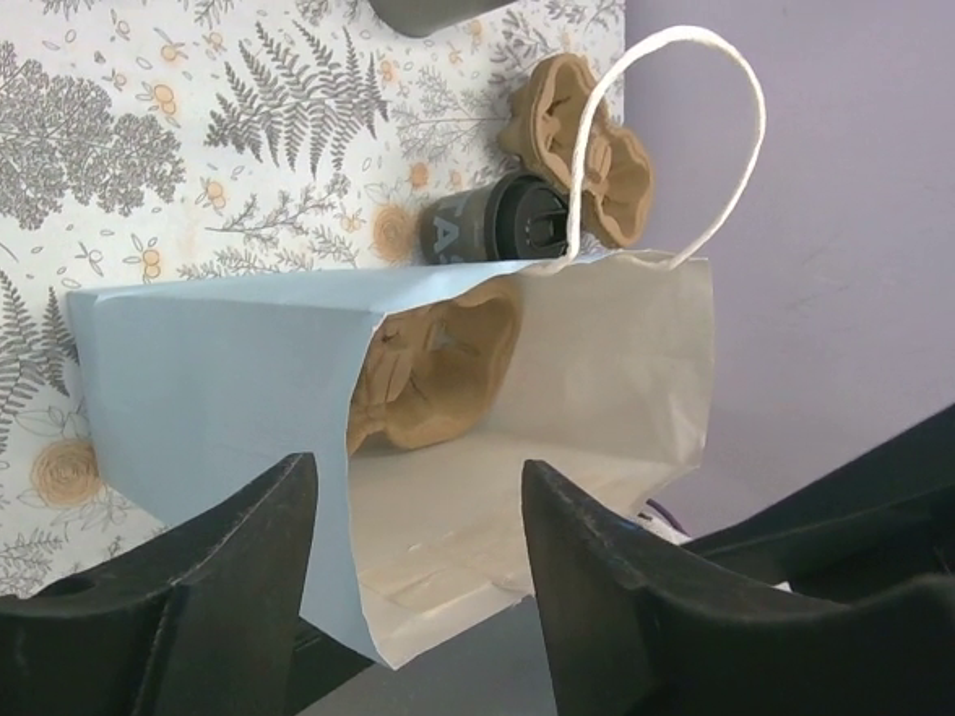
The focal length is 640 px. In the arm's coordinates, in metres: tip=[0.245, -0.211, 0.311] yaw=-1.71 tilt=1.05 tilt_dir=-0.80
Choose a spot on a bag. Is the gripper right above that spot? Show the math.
Bag: at (216, 377)
Spot straight below the gripper: (34, 382)
Error right in the image ≈ 0.010 m
Error up in the image ≈ 0.014 m
Image right, in the arm's axes = (cos(yaw), sin(yaw)) = (cos(-1.71), sin(-1.71)) = (-0.139, -0.990)
Image up, in the arm's axes = (-sin(yaw), cos(yaw)) = (0.990, -0.139)
Move = error right · image right + error up · image up = 0.010 · (-0.139, -0.990) + 0.014 · (0.990, -0.139) = (0.012, -0.012) m
New position = tip + move = (0.245, -0.211) + (0.012, -0.012) = (0.257, -0.223) m
Distance to move = √(0.012² + (-0.012)²) = 0.017 m
Lined up (within 0.02 m)? 0.017 < 0.02, so yes
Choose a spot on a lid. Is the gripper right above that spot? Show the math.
Lid: at (530, 211)
Spot straight below the gripper: (34, 382)
Error right in the image ≈ 0.295 m
Error up in the image ≈ 0.112 m
Image right, in the arm's axes = (cos(yaw), sin(yaw)) = (cos(-1.71), sin(-1.71)) = (-0.139, -0.990)
Image up, in the arm's axes = (-sin(yaw), cos(yaw)) = (0.990, -0.139)
Move = error right · image right + error up · image up = 0.295 · (-0.139, -0.990) + 0.112 · (0.990, -0.139) = (0.070, -0.308) m
New position = tip + move = (0.245, -0.211) + (0.070, -0.308) = (0.315, -0.519) m
Distance to move = √(0.070² + (-0.308)²) = 0.316 m
Lined up (within 0.02 m)? 0.316 ≥ 0.02, so no
